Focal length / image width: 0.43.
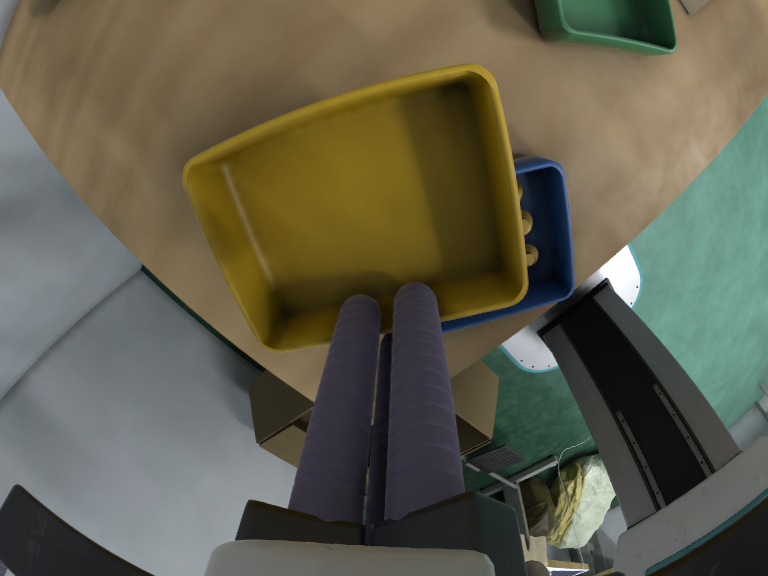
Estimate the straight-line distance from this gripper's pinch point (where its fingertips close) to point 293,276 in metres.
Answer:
0.047

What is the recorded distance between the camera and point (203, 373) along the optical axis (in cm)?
112.5

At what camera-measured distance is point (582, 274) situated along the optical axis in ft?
0.665

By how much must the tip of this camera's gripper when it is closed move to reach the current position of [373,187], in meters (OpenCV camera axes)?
(-0.008, -0.049, -0.016)

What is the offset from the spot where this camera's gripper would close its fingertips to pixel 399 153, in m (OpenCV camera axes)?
(0.002, -0.061, -0.023)

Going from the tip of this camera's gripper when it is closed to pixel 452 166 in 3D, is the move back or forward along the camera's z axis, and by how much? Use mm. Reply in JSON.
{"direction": "back", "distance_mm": 22}

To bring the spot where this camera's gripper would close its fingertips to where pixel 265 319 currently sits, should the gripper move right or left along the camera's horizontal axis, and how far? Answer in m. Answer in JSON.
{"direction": "left", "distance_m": 0.055}

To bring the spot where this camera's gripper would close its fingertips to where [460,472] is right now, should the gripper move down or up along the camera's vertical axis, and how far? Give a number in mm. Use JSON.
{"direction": "down", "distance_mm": 29}

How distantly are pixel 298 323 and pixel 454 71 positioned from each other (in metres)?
0.118

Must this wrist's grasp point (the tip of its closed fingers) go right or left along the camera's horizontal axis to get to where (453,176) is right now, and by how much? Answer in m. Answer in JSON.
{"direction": "right", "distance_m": 0.023}

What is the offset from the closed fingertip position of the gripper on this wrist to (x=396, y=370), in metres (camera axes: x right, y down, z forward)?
(0.000, 0.013, -0.052)

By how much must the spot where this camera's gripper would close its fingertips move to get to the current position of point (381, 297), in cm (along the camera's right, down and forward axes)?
(-0.5, -0.6, 0.3)

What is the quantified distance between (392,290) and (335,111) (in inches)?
3.07

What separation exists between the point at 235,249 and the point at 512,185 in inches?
4.17

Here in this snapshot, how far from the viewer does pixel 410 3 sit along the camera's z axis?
0.131m

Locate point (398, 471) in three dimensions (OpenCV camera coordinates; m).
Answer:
(0.003, 0.037, 0.060)

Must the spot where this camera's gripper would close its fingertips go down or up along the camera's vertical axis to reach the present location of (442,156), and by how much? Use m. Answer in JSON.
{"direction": "up", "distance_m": 0.060}

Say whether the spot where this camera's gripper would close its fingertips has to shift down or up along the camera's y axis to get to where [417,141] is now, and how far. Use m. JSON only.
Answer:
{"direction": "up", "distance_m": 0.065}

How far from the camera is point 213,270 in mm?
216

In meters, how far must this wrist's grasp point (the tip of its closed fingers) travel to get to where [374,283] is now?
0.015
